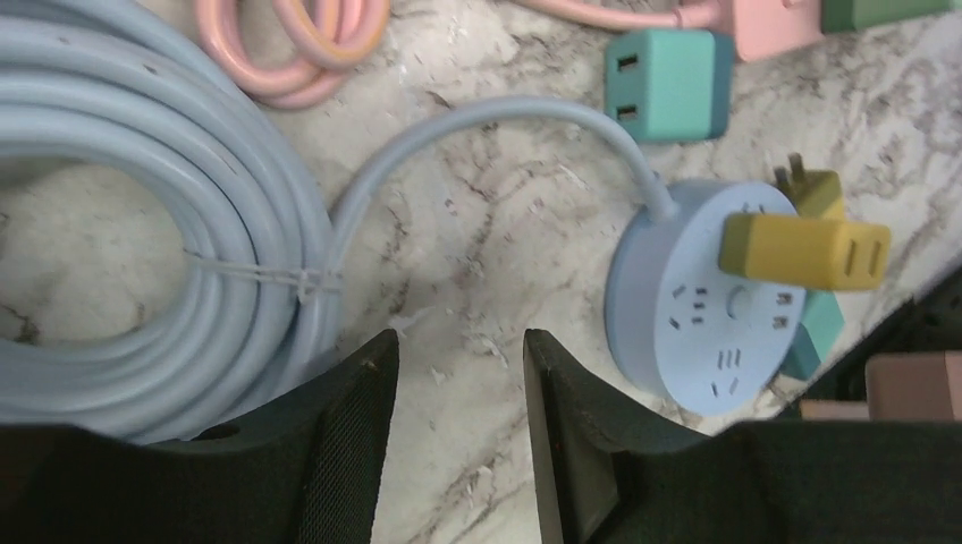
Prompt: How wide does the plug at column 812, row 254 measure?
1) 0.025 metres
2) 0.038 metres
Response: 1) 0.025 metres

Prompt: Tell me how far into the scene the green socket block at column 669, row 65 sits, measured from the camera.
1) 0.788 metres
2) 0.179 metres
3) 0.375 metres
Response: 2) 0.179 metres

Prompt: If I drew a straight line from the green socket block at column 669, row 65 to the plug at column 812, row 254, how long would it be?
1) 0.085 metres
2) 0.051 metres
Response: 1) 0.085 metres

